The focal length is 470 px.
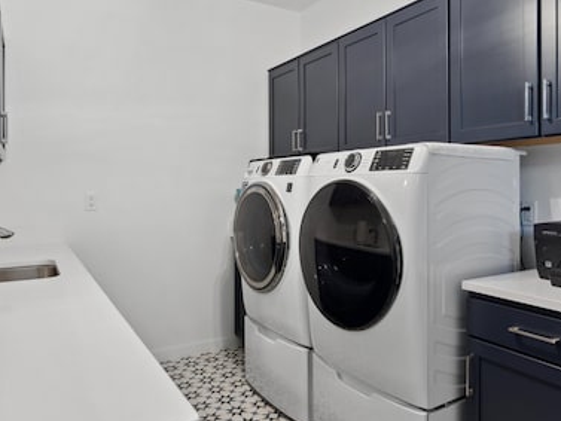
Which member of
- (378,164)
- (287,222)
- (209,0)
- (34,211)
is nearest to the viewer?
(378,164)

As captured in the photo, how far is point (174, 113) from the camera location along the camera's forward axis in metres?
3.19

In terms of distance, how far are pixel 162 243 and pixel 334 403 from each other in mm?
1655

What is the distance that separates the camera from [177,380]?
2.86 metres

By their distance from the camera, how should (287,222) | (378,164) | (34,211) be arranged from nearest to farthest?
(378,164), (287,222), (34,211)

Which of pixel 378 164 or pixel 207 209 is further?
pixel 207 209

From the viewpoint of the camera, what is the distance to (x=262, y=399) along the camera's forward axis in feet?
8.64

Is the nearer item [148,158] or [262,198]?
[262,198]

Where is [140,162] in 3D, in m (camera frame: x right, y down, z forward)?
(-0.92, -0.32, 3.09)

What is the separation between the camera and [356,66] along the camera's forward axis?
2645mm

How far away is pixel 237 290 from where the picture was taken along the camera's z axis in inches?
132

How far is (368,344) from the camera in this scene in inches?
71.9

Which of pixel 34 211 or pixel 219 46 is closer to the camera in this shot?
pixel 34 211

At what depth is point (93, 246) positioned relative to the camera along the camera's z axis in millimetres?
2953

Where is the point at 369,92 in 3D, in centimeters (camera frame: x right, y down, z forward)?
(49, -65, 256)

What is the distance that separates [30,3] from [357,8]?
2041 mm

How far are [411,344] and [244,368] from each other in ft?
5.04

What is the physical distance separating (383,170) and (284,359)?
115 cm

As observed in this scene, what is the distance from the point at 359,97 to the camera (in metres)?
2.63

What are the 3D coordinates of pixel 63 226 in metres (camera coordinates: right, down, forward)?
(-1.32, 0.10, 2.87)

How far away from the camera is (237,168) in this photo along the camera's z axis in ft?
11.3

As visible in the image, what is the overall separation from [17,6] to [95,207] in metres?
1.25

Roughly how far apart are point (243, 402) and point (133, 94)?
201 centimetres
